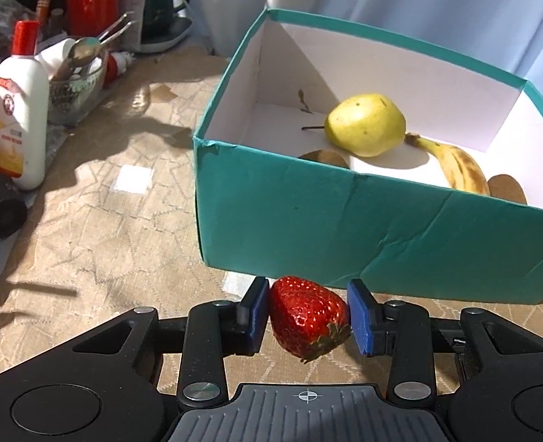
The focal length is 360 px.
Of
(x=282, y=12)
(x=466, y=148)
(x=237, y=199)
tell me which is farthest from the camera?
(x=466, y=148)

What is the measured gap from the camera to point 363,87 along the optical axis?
0.336 metres

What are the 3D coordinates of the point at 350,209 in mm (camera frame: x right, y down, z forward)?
(39, -6, 175)

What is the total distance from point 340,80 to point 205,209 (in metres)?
0.220

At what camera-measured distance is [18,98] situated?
23.5cm

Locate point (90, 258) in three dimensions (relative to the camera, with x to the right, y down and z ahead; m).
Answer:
(-0.132, 0.029, 0.236)

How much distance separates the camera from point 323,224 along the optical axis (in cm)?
18.7

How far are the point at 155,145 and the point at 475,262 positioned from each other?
0.280 m

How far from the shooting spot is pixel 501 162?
13.20 inches

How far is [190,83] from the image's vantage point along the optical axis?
384 mm

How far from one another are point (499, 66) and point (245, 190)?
22.28 inches

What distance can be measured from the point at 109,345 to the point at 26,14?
0.437m

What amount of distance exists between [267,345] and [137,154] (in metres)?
0.202

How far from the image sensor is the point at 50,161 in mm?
297

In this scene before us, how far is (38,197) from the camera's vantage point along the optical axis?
273 mm

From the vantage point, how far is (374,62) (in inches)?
12.32

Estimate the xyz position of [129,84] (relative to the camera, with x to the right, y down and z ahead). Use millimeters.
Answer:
(-171, -157, 379)

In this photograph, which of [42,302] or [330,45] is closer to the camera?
[42,302]

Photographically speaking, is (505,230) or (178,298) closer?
(505,230)

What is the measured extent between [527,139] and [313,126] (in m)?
0.223

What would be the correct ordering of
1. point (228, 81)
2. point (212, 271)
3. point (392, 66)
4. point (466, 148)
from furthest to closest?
1. point (466, 148)
2. point (392, 66)
3. point (212, 271)
4. point (228, 81)

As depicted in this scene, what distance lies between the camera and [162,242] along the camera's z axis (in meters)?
0.253

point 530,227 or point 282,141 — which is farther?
point 282,141
